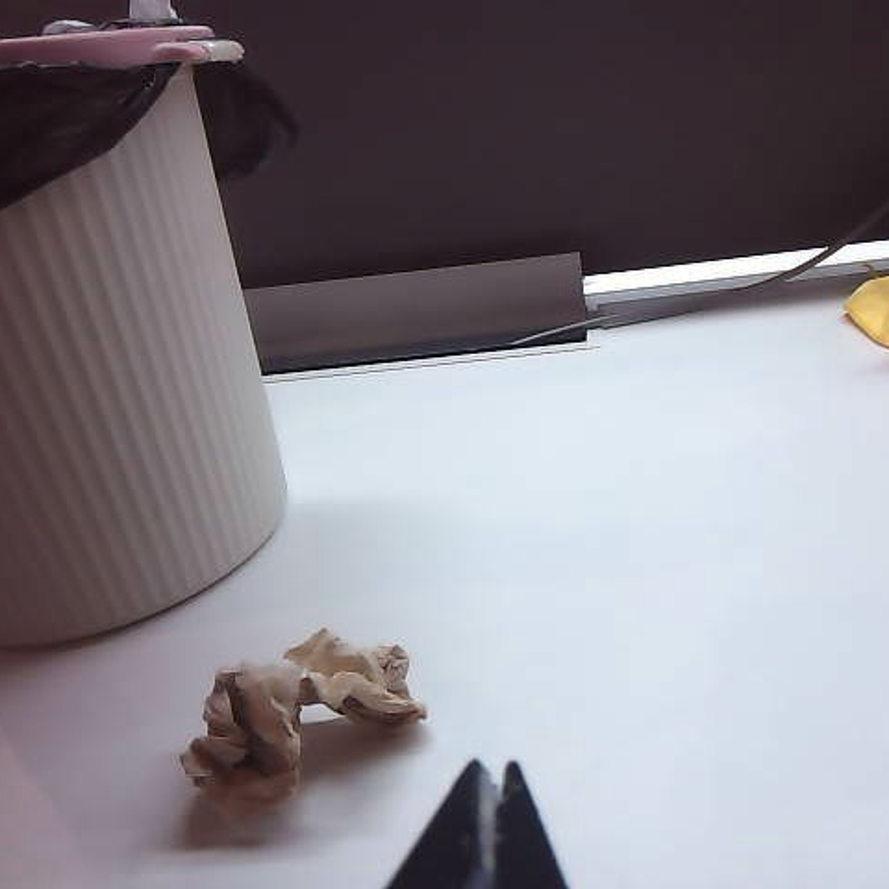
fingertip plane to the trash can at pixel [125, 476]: 25.7 centimeters
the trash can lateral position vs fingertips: left: 19.9 centimeters
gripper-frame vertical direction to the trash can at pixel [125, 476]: down
